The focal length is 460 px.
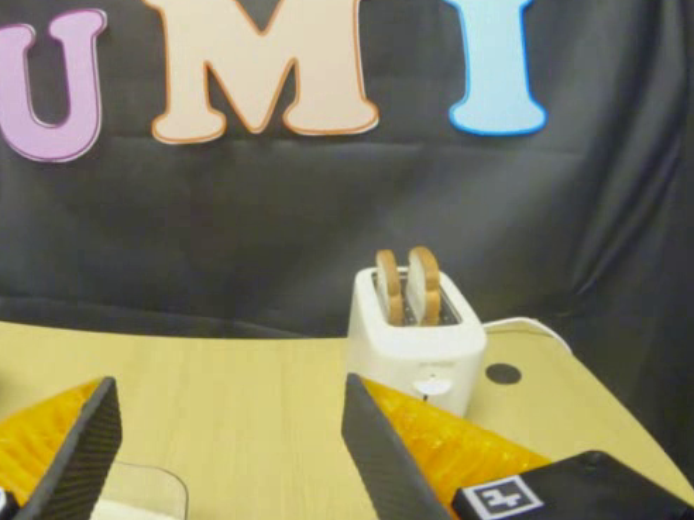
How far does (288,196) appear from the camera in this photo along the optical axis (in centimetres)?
74.7

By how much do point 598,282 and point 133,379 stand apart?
2.731 feet

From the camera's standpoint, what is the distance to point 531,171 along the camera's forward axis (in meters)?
0.73

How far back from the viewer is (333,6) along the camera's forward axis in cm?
64.1

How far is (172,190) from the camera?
0.72 metres

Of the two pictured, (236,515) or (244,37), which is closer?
(236,515)

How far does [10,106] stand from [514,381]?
3.156 feet

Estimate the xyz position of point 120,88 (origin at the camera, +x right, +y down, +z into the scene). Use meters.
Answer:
(-0.365, -0.321, 0.637)

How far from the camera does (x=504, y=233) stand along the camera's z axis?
2.511 feet

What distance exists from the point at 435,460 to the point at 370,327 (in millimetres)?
359

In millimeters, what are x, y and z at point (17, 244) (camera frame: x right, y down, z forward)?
(-618, -16, 707)

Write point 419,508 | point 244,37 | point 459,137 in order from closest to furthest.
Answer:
point 419,508
point 244,37
point 459,137

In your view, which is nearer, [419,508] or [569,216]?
[419,508]

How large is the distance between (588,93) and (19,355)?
1.06 m

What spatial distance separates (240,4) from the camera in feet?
2.04

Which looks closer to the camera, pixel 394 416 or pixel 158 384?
pixel 394 416

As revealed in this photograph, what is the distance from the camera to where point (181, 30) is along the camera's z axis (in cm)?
61.6

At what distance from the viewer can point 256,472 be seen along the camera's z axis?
439 millimetres

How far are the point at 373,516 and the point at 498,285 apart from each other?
0.52 metres

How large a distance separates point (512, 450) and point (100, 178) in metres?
0.78

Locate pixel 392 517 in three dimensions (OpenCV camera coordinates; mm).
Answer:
(17, 76, 102)

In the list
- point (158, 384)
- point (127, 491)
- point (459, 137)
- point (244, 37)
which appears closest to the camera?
point (127, 491)

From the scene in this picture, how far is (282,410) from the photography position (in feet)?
1.79
